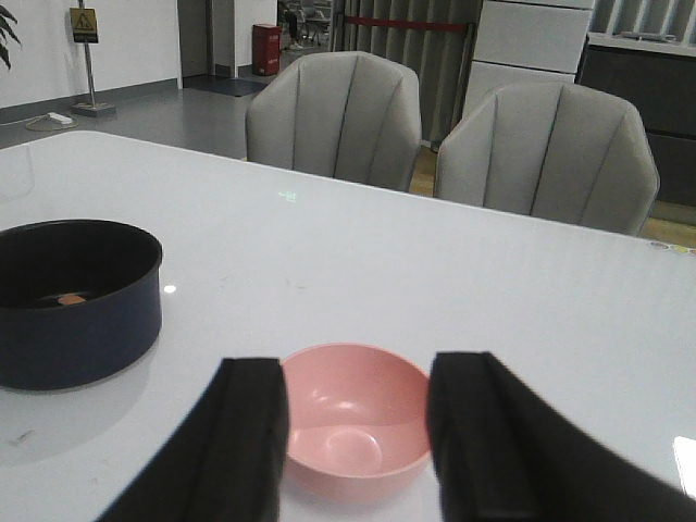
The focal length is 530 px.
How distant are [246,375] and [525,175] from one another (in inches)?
50.68

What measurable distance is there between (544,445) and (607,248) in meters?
0.826

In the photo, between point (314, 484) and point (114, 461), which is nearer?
point (314, 484)

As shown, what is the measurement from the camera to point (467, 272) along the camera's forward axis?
70.9 centimetres

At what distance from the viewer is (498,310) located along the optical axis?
63.1 cm

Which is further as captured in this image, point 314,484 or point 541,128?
point 541,128

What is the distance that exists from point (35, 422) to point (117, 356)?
3.03 inches

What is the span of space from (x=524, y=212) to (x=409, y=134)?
13.53 inches

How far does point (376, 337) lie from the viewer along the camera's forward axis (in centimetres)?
56.1

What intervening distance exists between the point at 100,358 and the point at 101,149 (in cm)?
69.9

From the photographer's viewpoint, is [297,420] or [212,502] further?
[297,420]

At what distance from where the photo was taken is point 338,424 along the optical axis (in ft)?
1.396

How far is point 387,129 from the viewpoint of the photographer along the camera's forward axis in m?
1.348

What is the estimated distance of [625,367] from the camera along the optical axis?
0.553 m

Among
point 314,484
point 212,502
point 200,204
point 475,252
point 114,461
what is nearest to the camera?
point 212,502

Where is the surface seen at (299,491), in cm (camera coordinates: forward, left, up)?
(36.9, 3.1, -16.6)

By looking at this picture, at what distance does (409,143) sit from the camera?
4.244 feet

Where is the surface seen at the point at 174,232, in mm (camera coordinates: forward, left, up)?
(745, 236, 23)

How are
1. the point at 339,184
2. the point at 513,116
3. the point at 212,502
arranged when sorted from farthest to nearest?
the point at 513,116, the point at 339,184, the point at 212,502

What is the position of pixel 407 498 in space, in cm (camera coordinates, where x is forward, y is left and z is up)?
(38.6, -4.5, -17.9)

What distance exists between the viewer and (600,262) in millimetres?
769

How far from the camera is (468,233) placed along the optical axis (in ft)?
2.714

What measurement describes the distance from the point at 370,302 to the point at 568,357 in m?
0.217
